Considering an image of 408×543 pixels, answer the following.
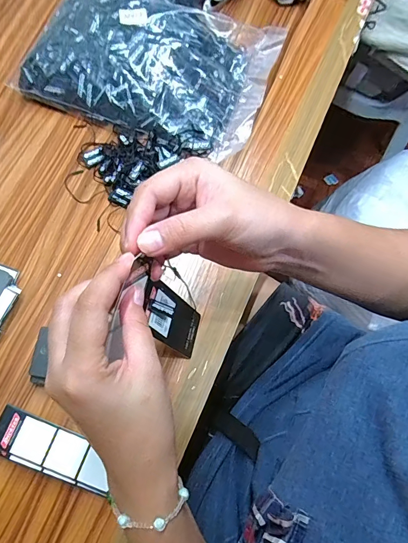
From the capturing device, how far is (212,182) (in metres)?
0.240

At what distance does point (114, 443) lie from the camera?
189mm

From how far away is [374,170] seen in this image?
3.434 feet

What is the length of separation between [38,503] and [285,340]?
0.328 meters

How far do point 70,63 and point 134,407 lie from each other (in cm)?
41.9

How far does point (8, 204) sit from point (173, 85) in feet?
0.762

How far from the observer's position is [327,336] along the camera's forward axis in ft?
1.533

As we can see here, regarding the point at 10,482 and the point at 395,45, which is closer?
the point at 10,482

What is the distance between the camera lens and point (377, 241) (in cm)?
30.1

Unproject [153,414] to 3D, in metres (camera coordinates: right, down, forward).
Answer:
(-0.029, 0.082, 0.191)

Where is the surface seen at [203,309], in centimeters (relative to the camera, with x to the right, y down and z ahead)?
(-0.3, 4.7, 39.4)

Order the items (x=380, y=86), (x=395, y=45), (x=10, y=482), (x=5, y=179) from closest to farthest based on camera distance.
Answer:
(x=10, y=482) < (x=5, y=179) < (x=395, y=45) < (x=380, y=86)

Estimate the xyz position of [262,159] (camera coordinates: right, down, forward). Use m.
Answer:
(0.067, -0.126, 0.483)

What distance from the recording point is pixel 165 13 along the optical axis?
0.469 meters

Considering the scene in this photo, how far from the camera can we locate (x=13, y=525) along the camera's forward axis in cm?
29.5

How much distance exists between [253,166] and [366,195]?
0.629 metres

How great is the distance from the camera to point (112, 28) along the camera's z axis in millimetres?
458

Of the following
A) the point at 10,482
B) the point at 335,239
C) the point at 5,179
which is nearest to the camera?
the point at 335,239

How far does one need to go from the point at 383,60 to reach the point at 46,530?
114.5cm

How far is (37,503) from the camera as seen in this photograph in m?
0.303

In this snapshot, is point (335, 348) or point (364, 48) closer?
point (335, 348)

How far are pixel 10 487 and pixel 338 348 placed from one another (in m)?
0.393
